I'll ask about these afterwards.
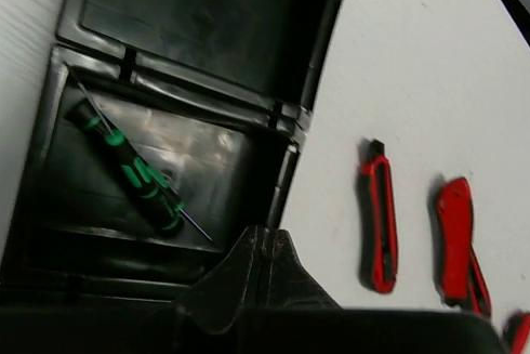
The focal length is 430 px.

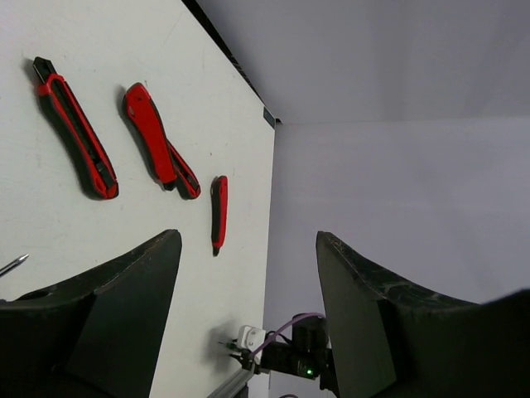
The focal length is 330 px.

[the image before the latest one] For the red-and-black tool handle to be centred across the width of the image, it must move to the left.
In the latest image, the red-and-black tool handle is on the left.
